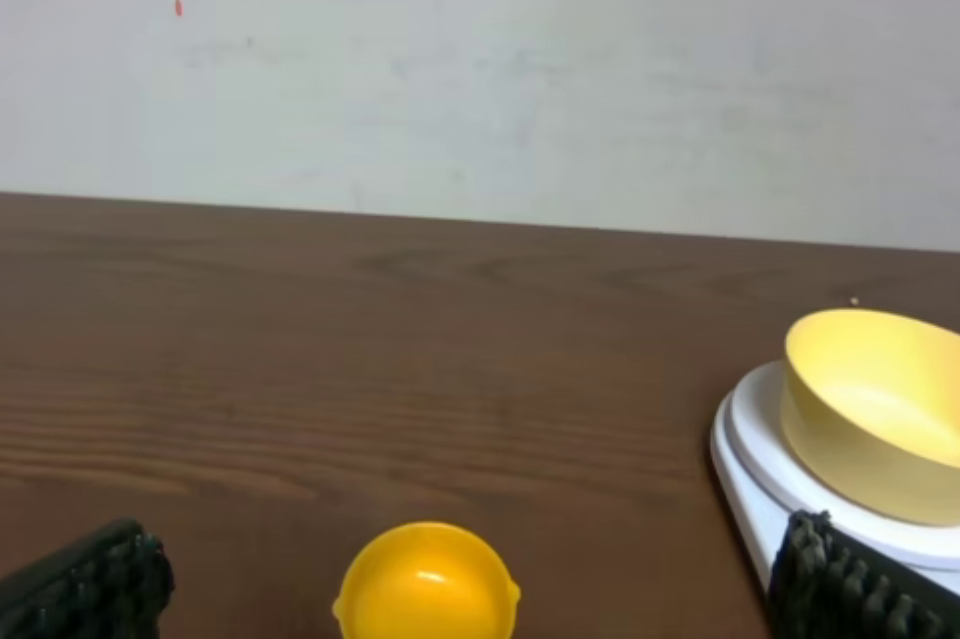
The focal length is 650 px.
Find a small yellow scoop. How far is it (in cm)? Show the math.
Location: (424, 608)
Edge pixels: (334, 606), (515, 606)
Size in the image = 515 − 334 = 181 px
Actual size ≈ 6.7 cm
Distance = focal length × actual size / size in the image = 650 × 6.7 / 181 = 24.1 cm
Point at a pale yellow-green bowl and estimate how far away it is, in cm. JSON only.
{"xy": [931, 430], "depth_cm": 33.1}
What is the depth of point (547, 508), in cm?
32.0
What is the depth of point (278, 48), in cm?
53.1
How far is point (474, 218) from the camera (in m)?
0.621
